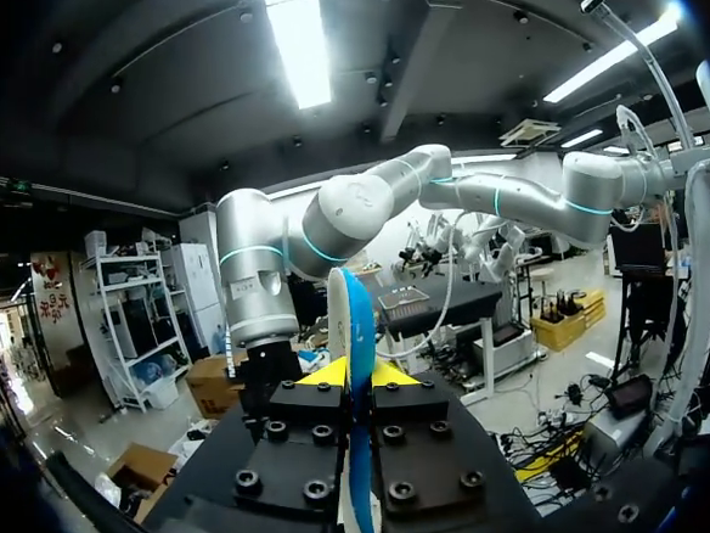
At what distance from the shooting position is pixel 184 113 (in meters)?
2.35

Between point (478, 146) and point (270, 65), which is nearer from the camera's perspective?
point (270, 65)

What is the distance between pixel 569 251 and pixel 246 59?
22.370ft

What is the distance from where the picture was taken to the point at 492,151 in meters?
4.51

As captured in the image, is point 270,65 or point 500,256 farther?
point 270,65

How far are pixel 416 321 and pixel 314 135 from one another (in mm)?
4004

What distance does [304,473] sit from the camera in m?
0.05

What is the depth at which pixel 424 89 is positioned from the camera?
3.19 meters

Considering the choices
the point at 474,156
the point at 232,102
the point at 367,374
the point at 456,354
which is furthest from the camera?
the point at 474,156

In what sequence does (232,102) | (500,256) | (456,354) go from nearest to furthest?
(500,256) → (456,354) → (232,102)

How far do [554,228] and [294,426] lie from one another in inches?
21.51

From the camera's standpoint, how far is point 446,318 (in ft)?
4.22

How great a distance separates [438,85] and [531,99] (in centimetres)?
200.3

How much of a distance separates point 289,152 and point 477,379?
4.51 m

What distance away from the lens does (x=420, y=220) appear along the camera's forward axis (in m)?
4.82

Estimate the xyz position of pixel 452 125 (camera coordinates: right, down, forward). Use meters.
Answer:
(1.959, -2.836, 4.357)

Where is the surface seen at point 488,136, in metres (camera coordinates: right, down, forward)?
(2.795, -2.740, 4.400)

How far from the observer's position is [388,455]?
0.06 metres

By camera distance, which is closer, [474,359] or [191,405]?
[474,359]

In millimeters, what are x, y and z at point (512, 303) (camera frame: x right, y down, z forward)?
(1270, 301, 1785)

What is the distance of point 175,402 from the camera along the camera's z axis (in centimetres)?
208.8

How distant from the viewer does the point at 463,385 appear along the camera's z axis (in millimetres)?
1574

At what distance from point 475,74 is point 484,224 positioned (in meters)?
3.19
